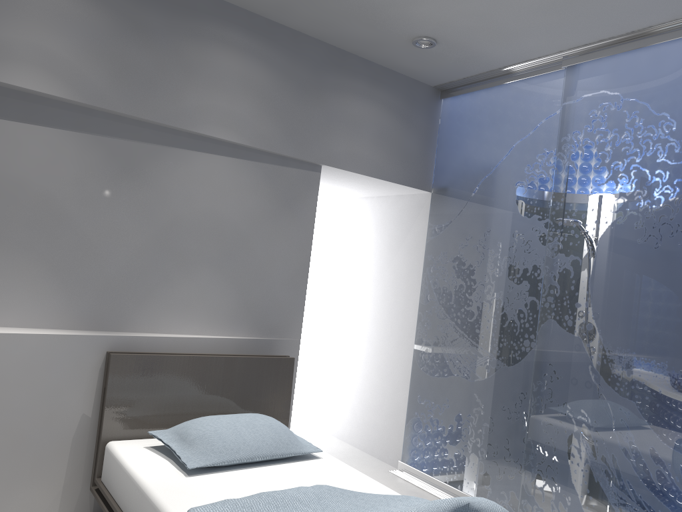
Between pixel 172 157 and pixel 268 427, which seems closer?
pixel 268 427

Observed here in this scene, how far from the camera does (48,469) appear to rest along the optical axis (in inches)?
108

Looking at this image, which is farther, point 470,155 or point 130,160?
point 470,155

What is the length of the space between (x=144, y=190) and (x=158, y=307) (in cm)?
63

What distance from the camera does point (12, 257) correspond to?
2759 mm

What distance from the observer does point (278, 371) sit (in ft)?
11.0

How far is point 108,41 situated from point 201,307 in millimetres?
1444

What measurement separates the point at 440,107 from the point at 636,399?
2389mm

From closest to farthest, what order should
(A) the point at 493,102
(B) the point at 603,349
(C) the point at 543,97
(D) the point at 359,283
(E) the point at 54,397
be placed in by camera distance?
1. (E) the point at 54,397
2. (B) the point at 603,349
3. (C) the point at 543,97
4. (A) the point at 493,102
5. (D) the point at 359,283

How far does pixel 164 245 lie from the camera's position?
317 centimetres

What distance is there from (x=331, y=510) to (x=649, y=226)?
2.03 m

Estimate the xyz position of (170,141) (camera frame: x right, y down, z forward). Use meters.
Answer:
(-0.92, -0.62, 3.17)

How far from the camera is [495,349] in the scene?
3624 mm

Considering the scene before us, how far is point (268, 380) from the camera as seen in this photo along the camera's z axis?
10.9ft

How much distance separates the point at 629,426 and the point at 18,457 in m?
2.86

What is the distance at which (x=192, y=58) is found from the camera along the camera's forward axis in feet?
10.3

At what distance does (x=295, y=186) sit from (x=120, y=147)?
3.43ft

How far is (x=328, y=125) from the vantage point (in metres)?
3.70

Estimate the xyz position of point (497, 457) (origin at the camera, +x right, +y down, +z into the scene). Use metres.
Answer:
(0.93, 1.19, 3.51)

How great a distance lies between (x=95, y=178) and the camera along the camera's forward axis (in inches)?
116

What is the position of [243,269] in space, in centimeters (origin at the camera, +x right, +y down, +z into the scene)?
(-57, 8, 344)

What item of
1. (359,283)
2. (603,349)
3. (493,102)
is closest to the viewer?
(603,349)
